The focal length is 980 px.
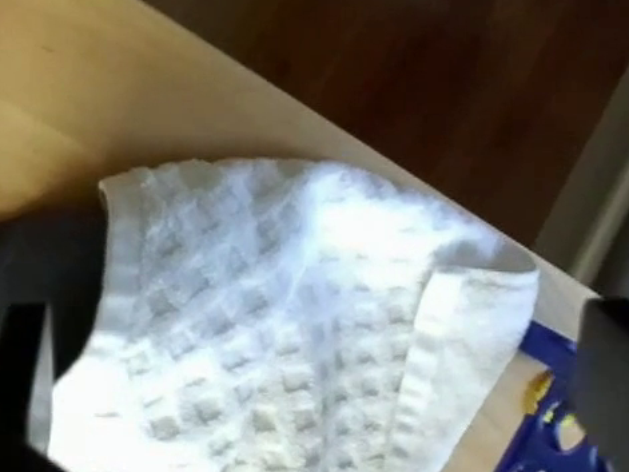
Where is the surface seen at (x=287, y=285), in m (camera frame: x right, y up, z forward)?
(-0.012, -0.021, 0.413)

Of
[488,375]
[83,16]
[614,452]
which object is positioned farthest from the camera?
[488,375]

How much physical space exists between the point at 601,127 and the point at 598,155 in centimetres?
3.3

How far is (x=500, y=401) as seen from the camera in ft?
1.750

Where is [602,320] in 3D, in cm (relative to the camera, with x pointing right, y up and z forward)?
(4.3, -1.3, 16.2)

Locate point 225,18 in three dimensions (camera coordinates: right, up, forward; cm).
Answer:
(-11.3, 27.5, 123.3)

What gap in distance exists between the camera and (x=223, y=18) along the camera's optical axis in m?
1.232

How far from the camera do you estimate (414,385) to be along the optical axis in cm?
49.9

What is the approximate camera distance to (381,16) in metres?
1.346

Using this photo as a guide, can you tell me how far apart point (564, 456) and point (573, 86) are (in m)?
1.142

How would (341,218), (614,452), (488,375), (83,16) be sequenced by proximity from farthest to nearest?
(488,375)
(341,218)
(83,16)
(614,452)

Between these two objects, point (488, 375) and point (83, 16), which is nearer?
point (83, 16)

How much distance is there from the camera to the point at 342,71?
1340 millimetres

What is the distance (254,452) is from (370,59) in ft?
3.172

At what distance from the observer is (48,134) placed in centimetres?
37.6

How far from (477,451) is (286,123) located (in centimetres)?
21.6

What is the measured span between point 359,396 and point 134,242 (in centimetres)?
17.3

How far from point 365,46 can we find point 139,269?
1.029 m

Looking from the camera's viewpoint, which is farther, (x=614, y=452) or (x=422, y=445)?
(x=422, y=445)

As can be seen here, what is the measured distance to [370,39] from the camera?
1348 mm

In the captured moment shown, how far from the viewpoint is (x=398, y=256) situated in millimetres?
472

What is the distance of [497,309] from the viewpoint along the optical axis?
491mm
